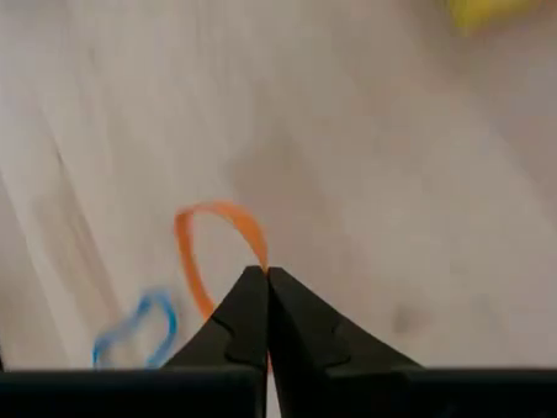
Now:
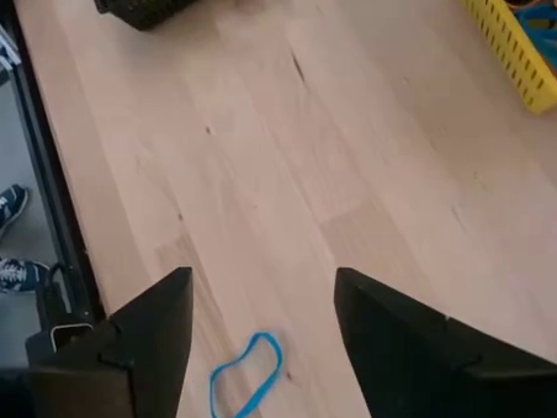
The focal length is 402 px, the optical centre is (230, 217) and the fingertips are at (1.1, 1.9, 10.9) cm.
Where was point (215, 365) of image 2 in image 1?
[98, 330]
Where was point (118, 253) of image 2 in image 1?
out of view
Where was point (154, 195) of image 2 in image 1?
[28, 131]
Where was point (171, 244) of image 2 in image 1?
[50, 194]
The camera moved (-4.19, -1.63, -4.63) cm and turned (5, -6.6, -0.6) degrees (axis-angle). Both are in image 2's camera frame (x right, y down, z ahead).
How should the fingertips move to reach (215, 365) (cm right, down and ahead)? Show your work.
Same point in image 1: (98, 330)
Lens distortion: small
Corrected for the turn = (98, 330) rotated by (-5, 6.6, 0.6) degrees = (143, 364)
Shift in x = 143 - 215 = -72 px
Pixels from centre = 143 - 230 = -87 px
Depth = (focal length · move right - pixels from centre · move ahead) / shift = (402 · (-4.19) - (-87) · (-4.63)) / (-72) = (-1684.38 - 402.81) / (-72) = -2087.19 / (-72) = 29.0 cm
Right of the camera = (x - centre x) · depth / focal length = (215 - 230) · 29.0 / 402 = -1.1 cm
Down from the camera = (y - centre y) · depth / focal length = (365 - 217) · 29.0 / 402 = 10.7 cm
Offset = (right, down, depth) - fingertips = (-1.1, 10.7, 29.0) - (1.1, 1.9, 10.9) = (-2.2, 8.8, 18.1) cm
Would the fingertips close on that exact spot? no
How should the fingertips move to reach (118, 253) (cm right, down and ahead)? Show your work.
Same point in image 1: out of view, so can't triangulate
Depth by eye ≈ 34.2 cm
Right of the camera = (x - centre x) · depth / focal length = (118 - 230) · 34.2 / 402 = -9.5 cm
Down from the camera = (y - centre y) · depth / focal length = (253 - 217) · 34.2 / 402 = 3.1 cm
Offset = (right, down, depth) - fingertips = (-9.5, 3.1, 34.2) - (1.1, 1.9, 10.9) = (-10.6, 1.2, 23.3) cm
Would the fingertips close on that exact spot? no
